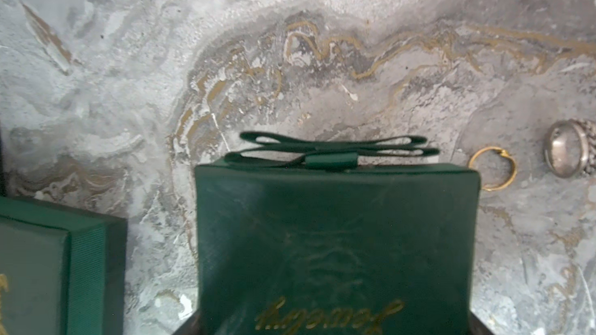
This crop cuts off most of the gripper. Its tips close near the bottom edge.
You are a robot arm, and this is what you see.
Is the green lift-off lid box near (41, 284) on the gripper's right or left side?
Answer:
left
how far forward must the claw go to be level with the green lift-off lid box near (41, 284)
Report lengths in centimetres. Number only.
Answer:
2.9
